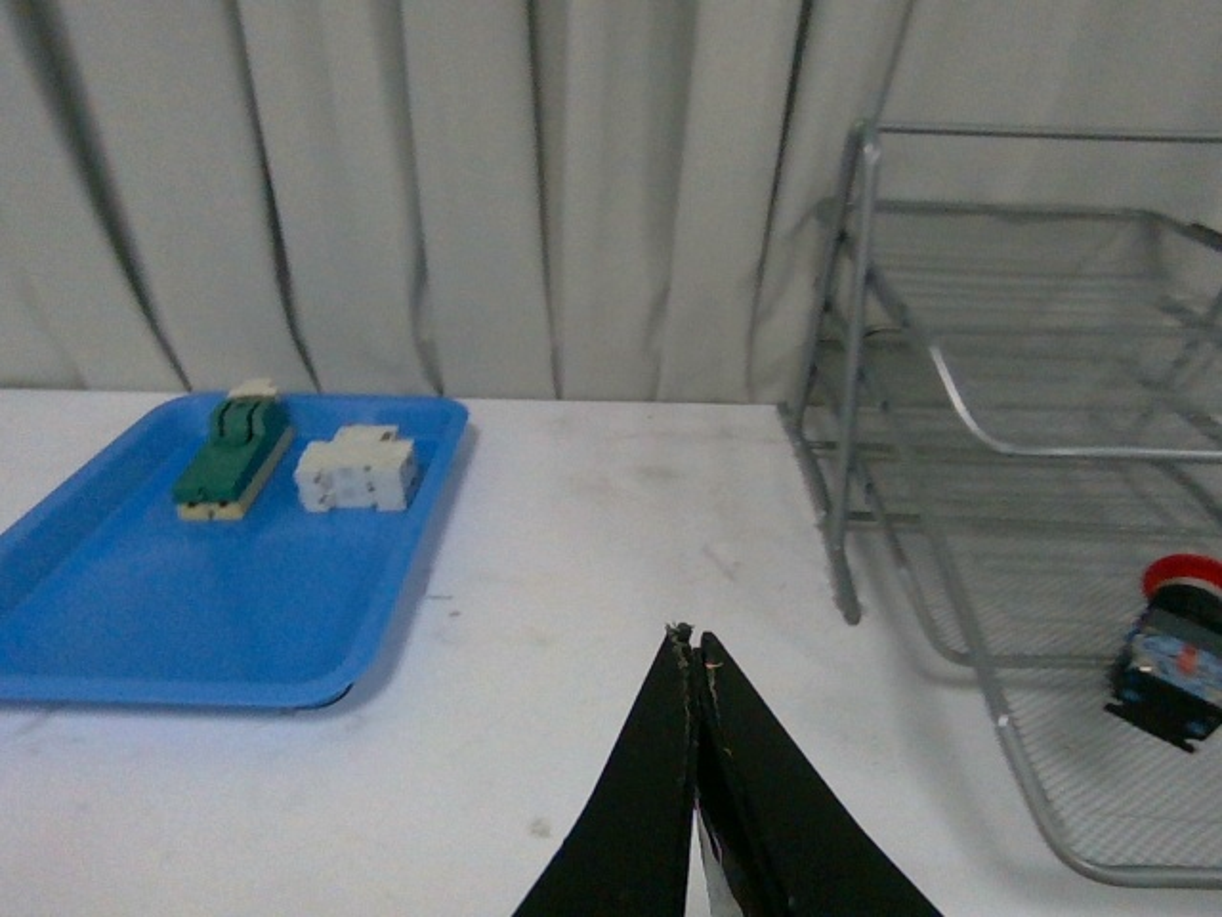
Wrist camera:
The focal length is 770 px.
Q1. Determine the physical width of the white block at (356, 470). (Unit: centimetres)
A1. The real-world width of the white block at (356, 470) is close to 8.3 cm.

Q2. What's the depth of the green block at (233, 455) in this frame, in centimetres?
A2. Along the camera's viewing axis, the green block at (233, 455) is 56.1 cm out.

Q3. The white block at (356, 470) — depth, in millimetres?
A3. From the viewpoint of this photo, the white block at (356, 470) is 540 mm away.

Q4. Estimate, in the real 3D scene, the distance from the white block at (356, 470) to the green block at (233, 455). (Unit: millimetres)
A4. The distance of the white block at (356, 470) from the green block at (233, 455) is about 101 mm.

